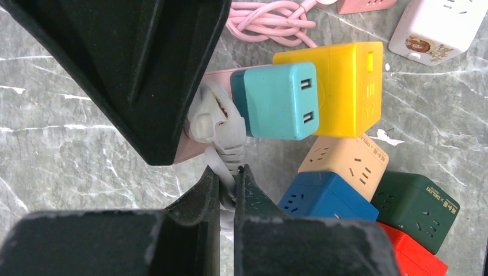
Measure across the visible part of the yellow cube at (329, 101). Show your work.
True span: about 5.5 cm
Opposite edges: (327, 46), (331, 135)
Span in the image = sqrt((331 - 327)^2 + (135 - 46)^2) = 89 px
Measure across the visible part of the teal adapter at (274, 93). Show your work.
True span: about 3.8 cm
Opposite edges: (272, 66), (279, 138)
Span in the image = sqrt((279 - 272)^2 + (138 - 66)^2) = 72 px
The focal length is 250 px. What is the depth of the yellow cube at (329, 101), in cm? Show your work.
Depth = focal length * true span / span in the image = 250 * 5.5 / 89 = 15.4 cm
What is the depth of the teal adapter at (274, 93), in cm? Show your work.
Depth = focal length * true span / span in the image = 250 * 3.8 / 72 = 13.2 cm
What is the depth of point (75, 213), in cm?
3.5
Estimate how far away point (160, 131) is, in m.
0.110
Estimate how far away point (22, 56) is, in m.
0.344
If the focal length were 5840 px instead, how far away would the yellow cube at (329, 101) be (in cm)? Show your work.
Depth = focal length * true span / span in the image = 5840 * 5.5 / 89 = 360.9 cm
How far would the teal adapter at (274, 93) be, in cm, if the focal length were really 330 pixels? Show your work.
Depth = focal length * true span / span in the image = 330 * 3.8 / 72 = 17.4 cm
